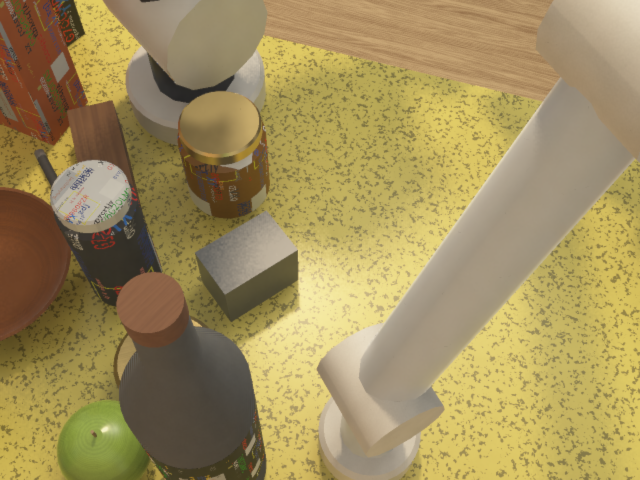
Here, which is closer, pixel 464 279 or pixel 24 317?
pixel 464 279

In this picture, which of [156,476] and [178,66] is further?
[178,66]

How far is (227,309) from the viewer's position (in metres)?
0.65

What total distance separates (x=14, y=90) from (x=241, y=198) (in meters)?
0.23

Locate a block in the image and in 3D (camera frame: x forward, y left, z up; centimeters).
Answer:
(248, 265), at (63.4, 5.8, -2.1)

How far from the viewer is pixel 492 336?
2.183ft

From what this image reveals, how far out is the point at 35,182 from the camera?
0.74 meters

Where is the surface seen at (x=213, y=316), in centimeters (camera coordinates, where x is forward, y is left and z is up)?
(67.1, 9.2, -6.6)

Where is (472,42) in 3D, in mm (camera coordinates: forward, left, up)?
(1772, -348, 450)

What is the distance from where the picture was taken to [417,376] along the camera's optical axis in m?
0.45

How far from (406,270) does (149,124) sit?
11.12 inches

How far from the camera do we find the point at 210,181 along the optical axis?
66.2 cm

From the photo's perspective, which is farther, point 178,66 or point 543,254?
point 178,66

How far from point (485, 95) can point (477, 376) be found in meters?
0.30

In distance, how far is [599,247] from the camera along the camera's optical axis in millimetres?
710

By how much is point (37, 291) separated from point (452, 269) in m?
0.42

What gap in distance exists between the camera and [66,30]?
0.81 m

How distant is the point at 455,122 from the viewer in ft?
2.56
